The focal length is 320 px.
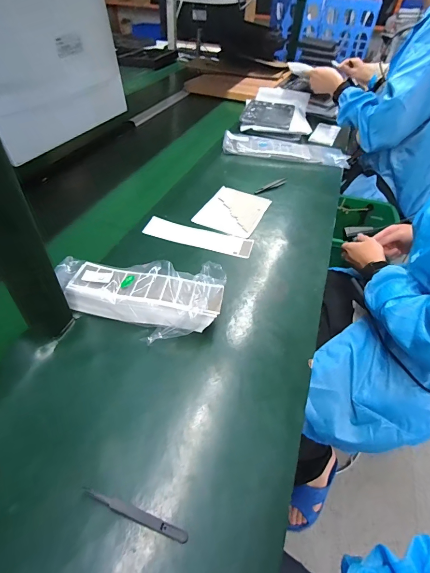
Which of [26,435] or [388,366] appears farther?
[388,366]

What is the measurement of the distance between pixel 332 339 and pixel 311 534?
652mm

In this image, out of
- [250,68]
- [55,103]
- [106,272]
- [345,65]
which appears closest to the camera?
[106,272]

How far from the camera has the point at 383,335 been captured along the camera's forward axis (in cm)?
60.3

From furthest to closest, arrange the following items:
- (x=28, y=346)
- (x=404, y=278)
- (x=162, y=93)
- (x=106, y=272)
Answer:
(x=162, y=93) → (x=404, y=278) → (x=106, y=272) → (x=28, y=346)

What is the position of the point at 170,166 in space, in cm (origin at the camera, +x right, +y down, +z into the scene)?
(-14.6, -38.4, 105.8)

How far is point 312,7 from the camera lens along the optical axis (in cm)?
174.3

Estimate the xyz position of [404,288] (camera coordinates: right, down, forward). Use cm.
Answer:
(33.4, 0.6, 56.4)

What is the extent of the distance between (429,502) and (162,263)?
1163 mm

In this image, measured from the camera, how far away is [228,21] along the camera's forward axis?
72.67 inches

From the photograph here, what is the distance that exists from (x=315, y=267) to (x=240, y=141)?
586 mm

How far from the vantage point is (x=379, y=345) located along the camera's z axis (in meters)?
0.62

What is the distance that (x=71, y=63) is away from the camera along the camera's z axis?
74.0 centimetres

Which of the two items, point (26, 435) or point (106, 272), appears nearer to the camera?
point (26, 435)

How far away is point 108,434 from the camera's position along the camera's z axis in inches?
14.04

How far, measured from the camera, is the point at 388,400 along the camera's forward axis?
22.52 inches

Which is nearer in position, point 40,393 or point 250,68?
point 40,393

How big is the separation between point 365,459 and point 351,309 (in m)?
0.65

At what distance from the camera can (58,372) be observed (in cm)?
39.2

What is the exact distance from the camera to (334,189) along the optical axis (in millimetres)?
835

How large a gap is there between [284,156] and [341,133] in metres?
0.40

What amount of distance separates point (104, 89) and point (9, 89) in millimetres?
299

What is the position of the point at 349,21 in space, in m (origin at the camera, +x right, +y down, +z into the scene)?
(0.671, -1.315, 1.698)
